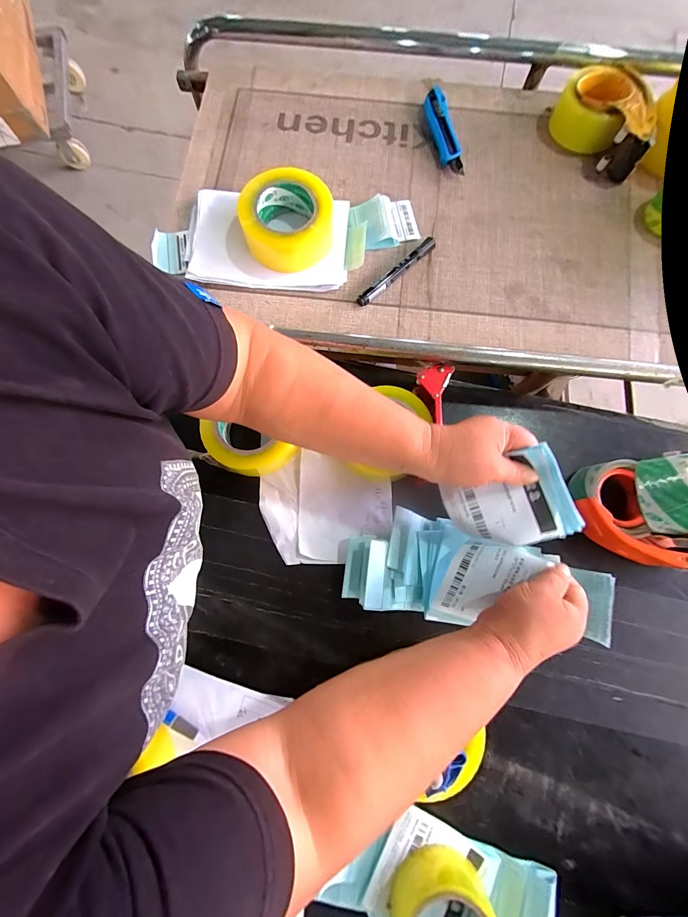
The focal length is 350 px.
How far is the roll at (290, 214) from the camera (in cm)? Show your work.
Edges: (284, 166), (285, 274)
Real span parallel to the image plane ≈ 14.6 cm
Span in the image = √((285 - 284)² + (274 - 166)²) = 108 px
Distance = focal length × real span / span in the image = 350 × 14.6 / 108 = 47.3 cm
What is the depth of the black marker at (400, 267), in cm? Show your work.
Edges: (358, 305), (434, 239)
Real span parallel to the image plane ≈ 14.0 cm
Span in the image = √((434 - 358)² + (305 - 239)²) = 101 px
Distance = focal length × real span / span in the image = 350 × 14.0 / 101 = 48.5 cm
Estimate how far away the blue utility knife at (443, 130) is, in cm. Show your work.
Edges: (432, 86), (459, 174)
Real span parallel to the image plane ≈ 14.0 cm
Span in the image = √((459 - 432)² + (174 - 86)²) = 92 px
Distance = focal length × real span / span in the image = 350 × 14.0 / 92 = 53.3 cm
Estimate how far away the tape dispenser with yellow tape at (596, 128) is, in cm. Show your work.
Edges: (633, 70), (576, 155)
Real span parallel to the image plane ≈ 15.4 cm
Span in the image = √((633 - 576)² + (155 - 70)²) = 102 px
Distance = focal length × real span / span in the image = 350 × 15.4 / 102 = 52.8 cm
